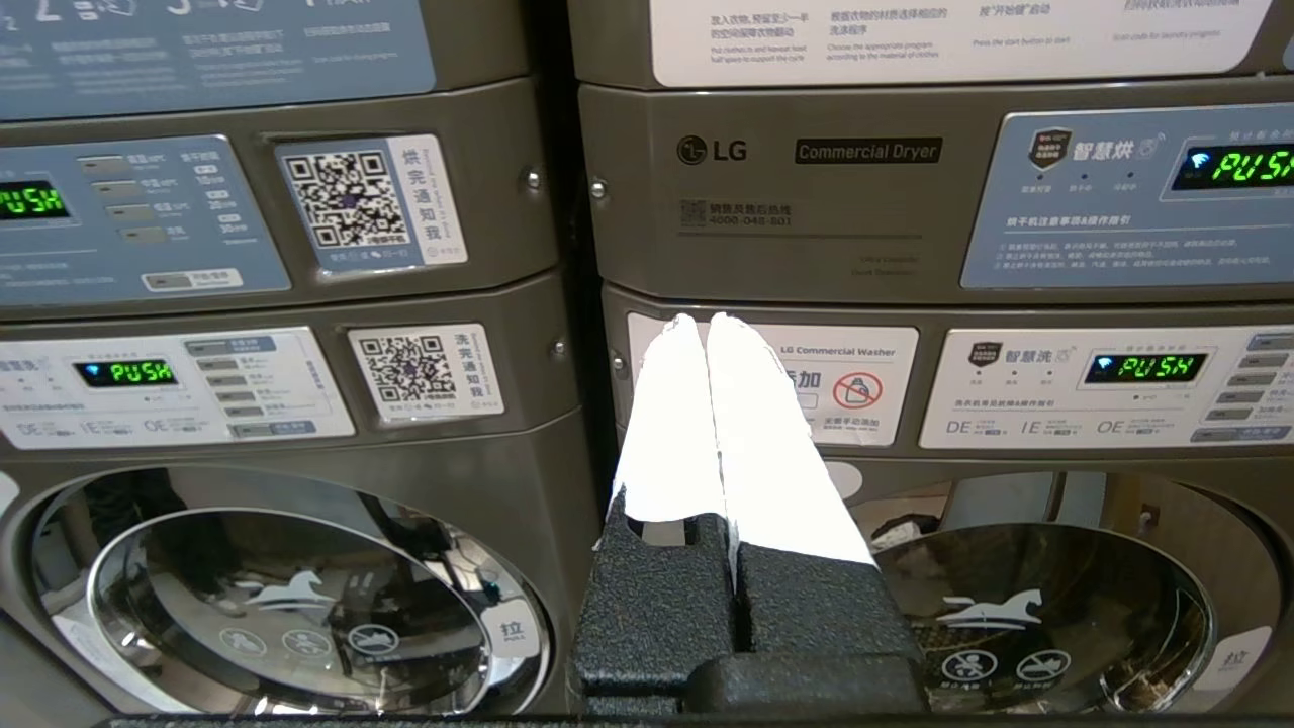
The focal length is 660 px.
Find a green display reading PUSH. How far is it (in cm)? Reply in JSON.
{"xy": [146, 372], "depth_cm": 49.4}
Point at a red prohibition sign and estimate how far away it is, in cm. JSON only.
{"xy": [860, 390], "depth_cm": 47.0}
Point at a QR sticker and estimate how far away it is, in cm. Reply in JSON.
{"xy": [344, 185], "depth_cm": 41.1}
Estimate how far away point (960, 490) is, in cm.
53.8
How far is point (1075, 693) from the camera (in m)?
0.746
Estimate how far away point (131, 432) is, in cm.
53.0
